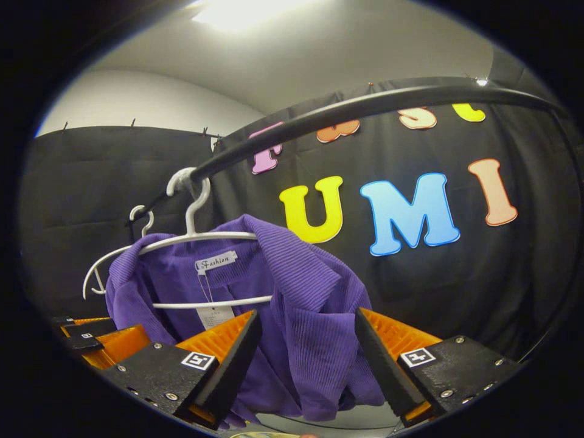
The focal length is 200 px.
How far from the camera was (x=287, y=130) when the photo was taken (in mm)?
132

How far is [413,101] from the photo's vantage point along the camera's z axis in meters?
0.086

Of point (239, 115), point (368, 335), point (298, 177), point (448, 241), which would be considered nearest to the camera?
point (368, 335)

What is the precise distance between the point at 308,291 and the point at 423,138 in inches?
31.89

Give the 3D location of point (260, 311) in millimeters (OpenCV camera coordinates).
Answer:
(-39, 122, 202)

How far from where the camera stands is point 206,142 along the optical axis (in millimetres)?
1320

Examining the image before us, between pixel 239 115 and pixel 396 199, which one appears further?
pixel 239 115

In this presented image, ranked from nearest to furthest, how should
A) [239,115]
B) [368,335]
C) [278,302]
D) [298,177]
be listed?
[368,335], [278,302], [298,177], [239,115]

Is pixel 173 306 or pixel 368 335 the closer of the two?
pixel 368 335

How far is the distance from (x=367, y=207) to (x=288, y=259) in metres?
0.606

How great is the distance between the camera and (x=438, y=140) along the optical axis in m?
0.561

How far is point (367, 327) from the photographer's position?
10.4 centimetres

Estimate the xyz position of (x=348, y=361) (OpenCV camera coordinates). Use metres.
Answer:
(0.053, 0.162, 0.139)

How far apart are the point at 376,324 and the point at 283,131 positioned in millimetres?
172

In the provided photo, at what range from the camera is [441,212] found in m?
0.542

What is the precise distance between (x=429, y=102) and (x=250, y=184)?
1.028 metres

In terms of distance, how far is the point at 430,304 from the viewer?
516 millimetres

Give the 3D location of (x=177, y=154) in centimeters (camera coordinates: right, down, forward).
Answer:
(-80.7, -50.7, 112.4)

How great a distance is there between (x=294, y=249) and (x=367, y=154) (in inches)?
27.85

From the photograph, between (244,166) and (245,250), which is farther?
(244,166)

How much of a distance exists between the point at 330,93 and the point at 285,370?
124.5cm

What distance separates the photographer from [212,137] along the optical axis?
1389mm

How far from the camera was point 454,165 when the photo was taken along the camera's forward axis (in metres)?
0.524
